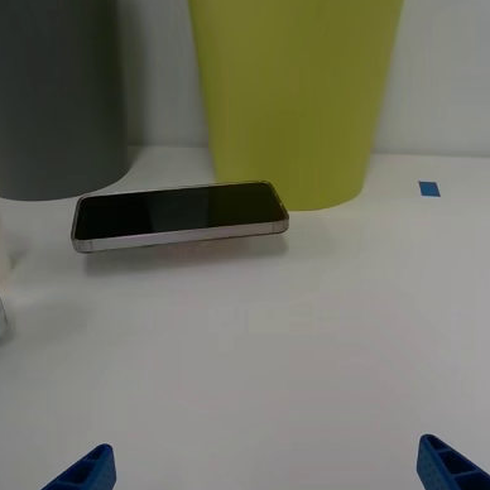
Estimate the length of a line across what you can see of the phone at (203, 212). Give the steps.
Physical size ≈ 16.0 cm
Edges: (73, 225), (282, 205)
Size in the image = √((282 − 73)² + (225 − 205)²) = 210 px
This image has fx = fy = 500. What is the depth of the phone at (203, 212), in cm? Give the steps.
Distance = focal length × physical size ÷ size in the image = 500 × 16.0 ÷ 210 = 38.1 cm
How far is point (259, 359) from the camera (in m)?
0.31
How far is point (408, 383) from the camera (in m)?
0.29
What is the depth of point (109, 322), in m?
0.34
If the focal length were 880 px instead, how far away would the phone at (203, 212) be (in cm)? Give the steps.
Distance = focal length × physical size ÷ size in the image = 880 × 16.0 ÷ 210 = 67.0 cm
